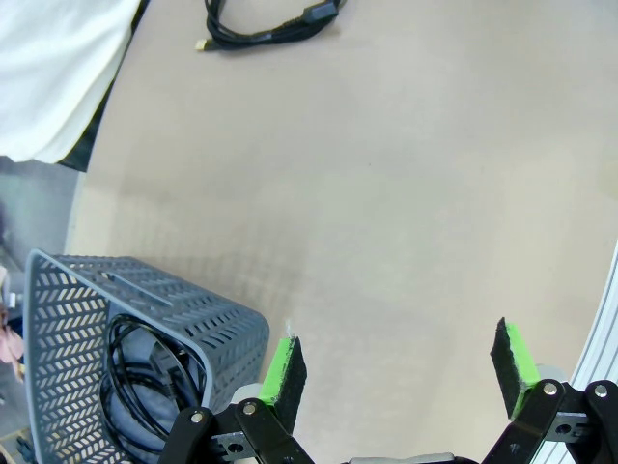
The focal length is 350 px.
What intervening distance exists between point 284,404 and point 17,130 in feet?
1.506

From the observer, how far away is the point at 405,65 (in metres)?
0.291

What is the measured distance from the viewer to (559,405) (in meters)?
0.072

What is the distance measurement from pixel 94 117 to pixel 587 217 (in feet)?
1.935

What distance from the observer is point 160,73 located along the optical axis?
359 mm

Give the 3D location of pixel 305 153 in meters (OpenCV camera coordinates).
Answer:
(-0.004, -0.077, 0.315)

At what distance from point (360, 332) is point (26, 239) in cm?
236.2

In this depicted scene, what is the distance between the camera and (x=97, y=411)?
0.371 meters

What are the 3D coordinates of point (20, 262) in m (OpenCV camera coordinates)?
(-1.925, 0.164, 1.753)

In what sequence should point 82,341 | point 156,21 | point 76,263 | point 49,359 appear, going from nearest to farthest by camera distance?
point 76,263 < point 49,359 < point 82,341 < point 156,21

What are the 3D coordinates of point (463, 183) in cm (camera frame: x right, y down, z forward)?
(13.2, -4.7, 28.0)

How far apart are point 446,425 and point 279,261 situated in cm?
22.5

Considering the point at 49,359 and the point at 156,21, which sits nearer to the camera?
the point at 49,359

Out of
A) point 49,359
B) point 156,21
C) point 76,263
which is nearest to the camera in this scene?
point 76,263

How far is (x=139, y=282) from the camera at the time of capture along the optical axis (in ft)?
0.930

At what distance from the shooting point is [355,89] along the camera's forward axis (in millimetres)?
303

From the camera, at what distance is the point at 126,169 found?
0.370 metres

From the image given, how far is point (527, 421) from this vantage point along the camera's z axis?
7.0 cm

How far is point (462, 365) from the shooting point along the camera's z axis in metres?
0.279

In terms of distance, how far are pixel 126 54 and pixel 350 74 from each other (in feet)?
0.993

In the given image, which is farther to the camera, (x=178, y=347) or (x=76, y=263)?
(x=178, y=347)

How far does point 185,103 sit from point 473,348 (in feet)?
1.243

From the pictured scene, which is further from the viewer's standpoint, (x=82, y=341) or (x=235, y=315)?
(x=82, y=341)
